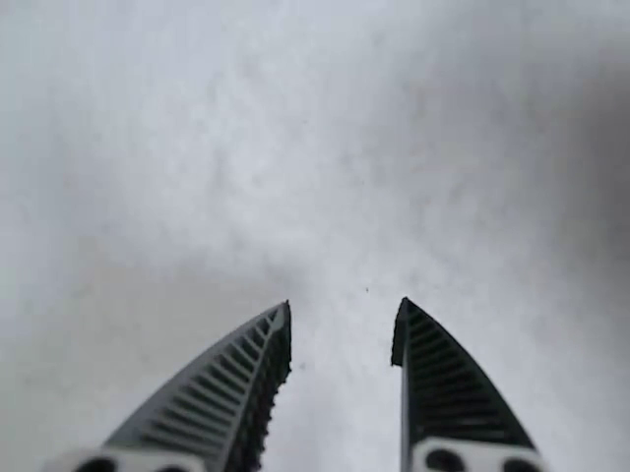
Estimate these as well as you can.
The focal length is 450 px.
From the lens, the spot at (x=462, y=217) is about 16.1 cm away.
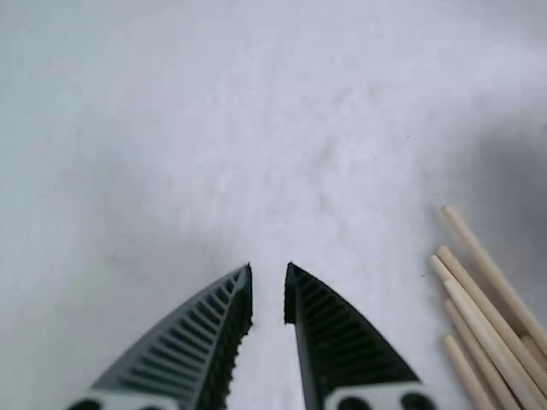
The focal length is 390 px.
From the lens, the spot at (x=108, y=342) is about 17.2 cm away.
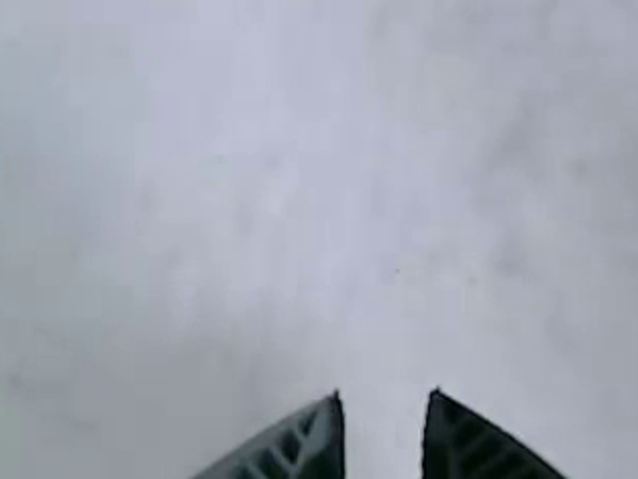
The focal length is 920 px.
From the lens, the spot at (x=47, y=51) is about 20.1 cm away.
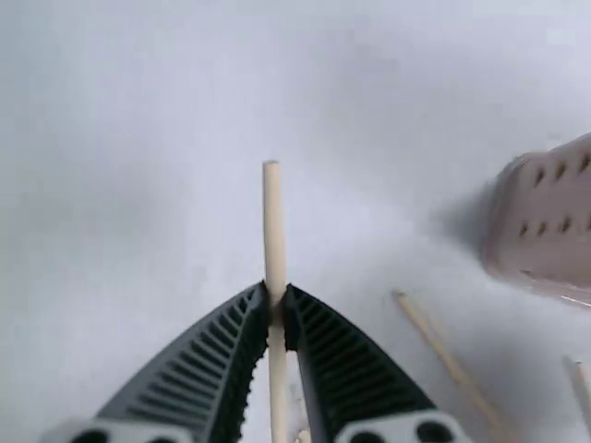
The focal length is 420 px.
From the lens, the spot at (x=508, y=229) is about 19.3 cm away.
